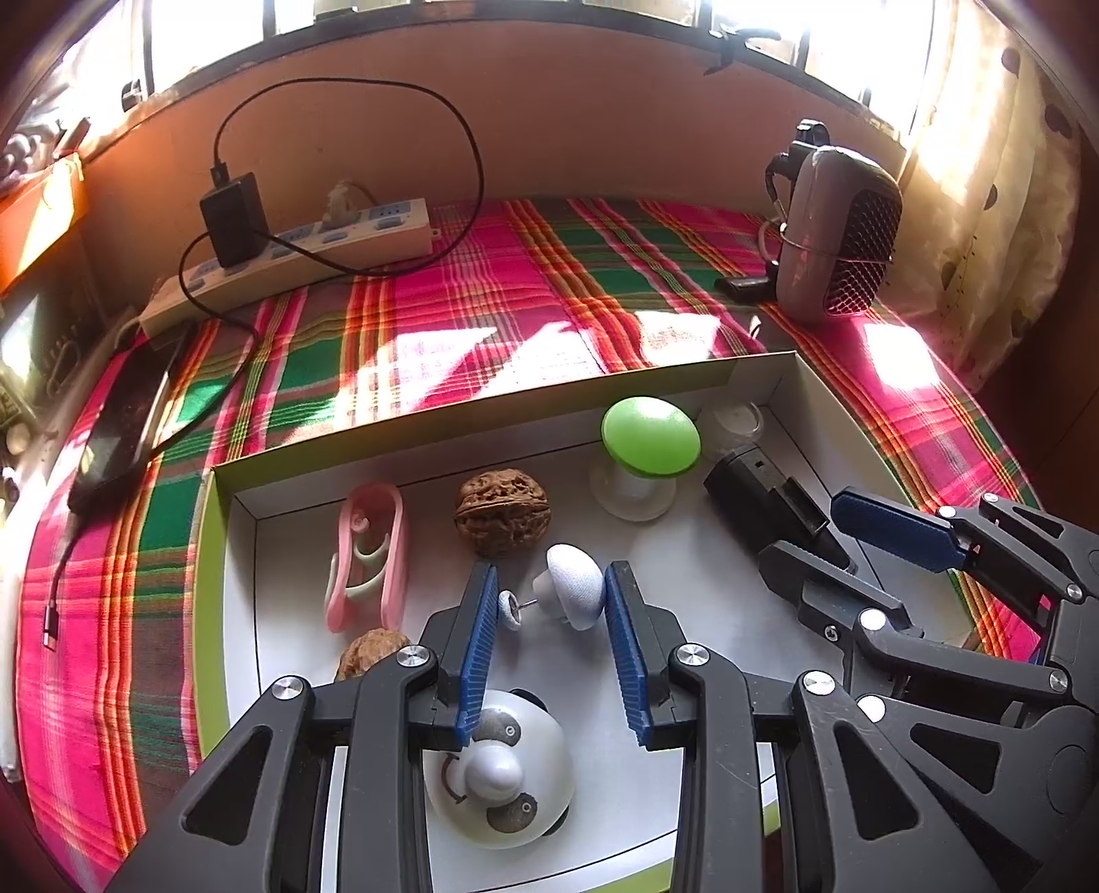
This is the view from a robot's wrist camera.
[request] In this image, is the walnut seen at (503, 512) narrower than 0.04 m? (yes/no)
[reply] Yes.
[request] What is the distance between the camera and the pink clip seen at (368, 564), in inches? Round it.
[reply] 5 in.
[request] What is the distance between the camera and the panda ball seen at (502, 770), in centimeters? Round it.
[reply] 8 cm.
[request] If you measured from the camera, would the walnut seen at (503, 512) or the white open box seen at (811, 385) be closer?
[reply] The walnut.
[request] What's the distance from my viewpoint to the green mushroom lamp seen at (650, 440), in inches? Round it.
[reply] 5 in.
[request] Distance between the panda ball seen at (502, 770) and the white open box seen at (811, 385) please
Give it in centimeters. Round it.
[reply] 18 cm.
